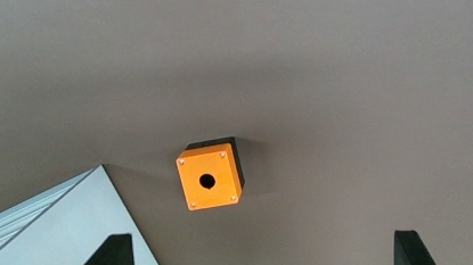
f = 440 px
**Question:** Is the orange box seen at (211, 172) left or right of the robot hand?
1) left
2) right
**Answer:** 1

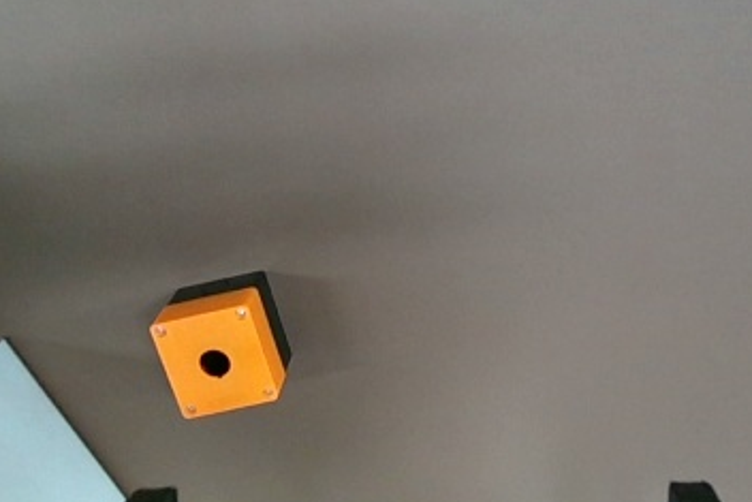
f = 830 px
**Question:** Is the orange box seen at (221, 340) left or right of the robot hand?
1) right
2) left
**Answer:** 2

